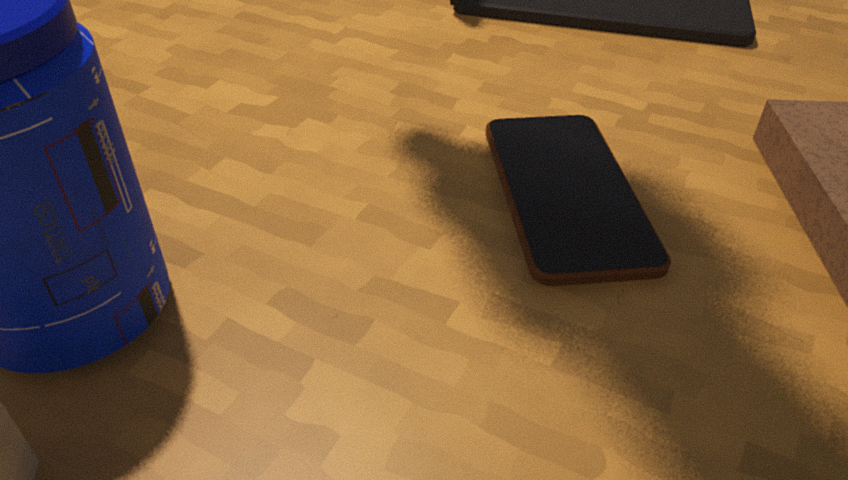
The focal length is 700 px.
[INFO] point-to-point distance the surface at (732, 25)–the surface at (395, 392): 43 cm
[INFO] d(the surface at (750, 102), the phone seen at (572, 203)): 19 cm
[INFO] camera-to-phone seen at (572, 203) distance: 38 cm
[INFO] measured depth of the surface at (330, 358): 31 cm
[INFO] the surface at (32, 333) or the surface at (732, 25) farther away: the surface at (732, 25)
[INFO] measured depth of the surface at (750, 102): 48 cm
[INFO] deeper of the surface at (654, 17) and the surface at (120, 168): the surface at (654, 17)
